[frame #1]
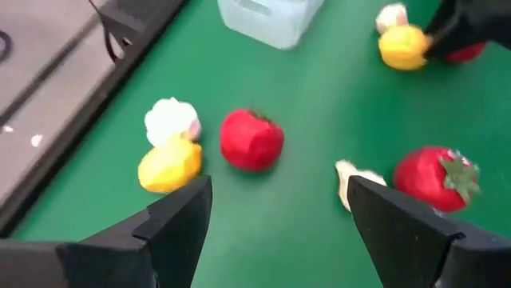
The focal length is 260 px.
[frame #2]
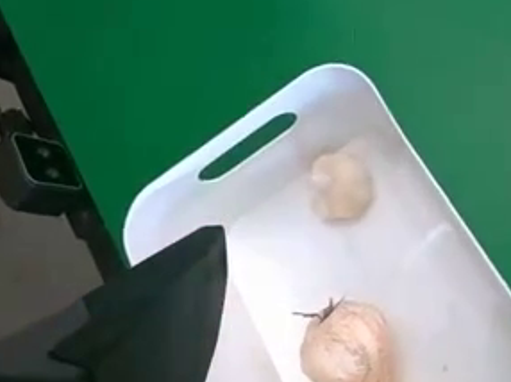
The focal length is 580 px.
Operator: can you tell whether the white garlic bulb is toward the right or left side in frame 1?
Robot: Right.
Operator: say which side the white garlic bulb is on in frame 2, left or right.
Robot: Right.
